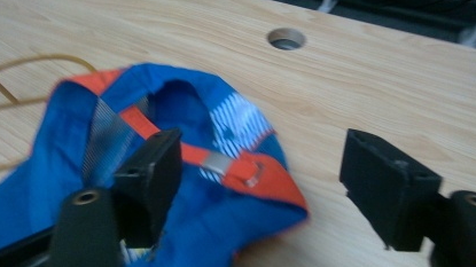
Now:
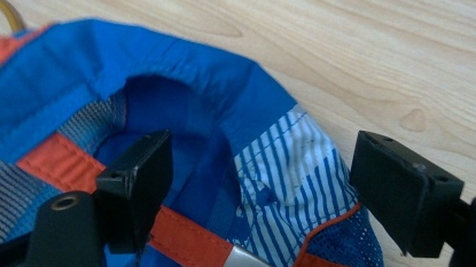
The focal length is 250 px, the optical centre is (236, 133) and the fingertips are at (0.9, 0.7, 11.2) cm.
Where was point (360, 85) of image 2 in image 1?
[280, 96]
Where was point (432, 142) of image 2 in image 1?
[317, 120]
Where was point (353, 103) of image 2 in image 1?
[276, 104]
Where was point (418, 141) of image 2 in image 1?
[309, 120]
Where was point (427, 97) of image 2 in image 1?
[314, 101]
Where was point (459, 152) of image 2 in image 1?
[330, 124]
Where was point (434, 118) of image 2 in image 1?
[317, 110]
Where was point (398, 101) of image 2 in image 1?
[299, 102]
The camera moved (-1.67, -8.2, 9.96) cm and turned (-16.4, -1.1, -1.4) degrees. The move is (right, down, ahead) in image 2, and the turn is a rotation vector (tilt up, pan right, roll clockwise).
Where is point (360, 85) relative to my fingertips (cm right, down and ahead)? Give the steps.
In image 1: (280, 96)
Lens distortion: small
Without the rotation = (280, 96) rotated by (16.4, 1.1, 1.4) degrees = (291, 18)
Parallax in x = 291 − 360 = -69 px
Pixels from centre = 291 − 236 = 55 px
Depth = (focal length × move right − pixels from centre × move ahead) / parallax = (250 × (-1.67) − 55 × 9.96) / (-69) = (-417.5 − 547.8) / (-69) = -965.3 / (-69) = 14.0 cm
Right of the camera = (x − centre x) × depth / focal length = (360 − 236) × 14.0 / 250 = 6.9 cm
Down from the camera = (y − centre y) × depth / focal length = (85 − 133) × 14.0 / 250 = -2.7 cm
From the fingertips = (right, down, depth) − fingertips = (6.9, -2.7, 14.0) − (0.9, 0.7, 11.2) = (6.0, -3.4, 2.8) cm
Is that point where the fingertips would close? no
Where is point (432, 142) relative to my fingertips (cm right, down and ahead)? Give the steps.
In image 1: (317, 120)
Lens distortion: small
Without the rotation = (317, 120) rotated by (16.4, 1.1, 1.4) degrees = (328, 47)
Parallax in x = 328 − 432 = -104 px
Pixels from centre = 328 − 236 = 92 px
Depth = (focal length × move right − pixels from centre × move ahead) / parallax = (250 × (-1.67) − 92 × 9.96) / (-104) = (-417.5 − 916.32) / (-104) = -1333.82 / (-104) = 12.8 cm
Right of the camera = (x − centre x) × depth / focal length = (432 − 236) × 12.8 / 250 = 10.0 cm
Down from the camera = (y − centre y) × depth / focal length = (142 − 133) × 12.8 / 250 = 0.5 cm
From the fingertips = (right, down, depth) − fingertips = (10.0, 0.5, 12.8) − (0.9, 0.7, 11.2) = (9.1, -0.2, 1.6) cm
Is that point where the fingertips would close? no
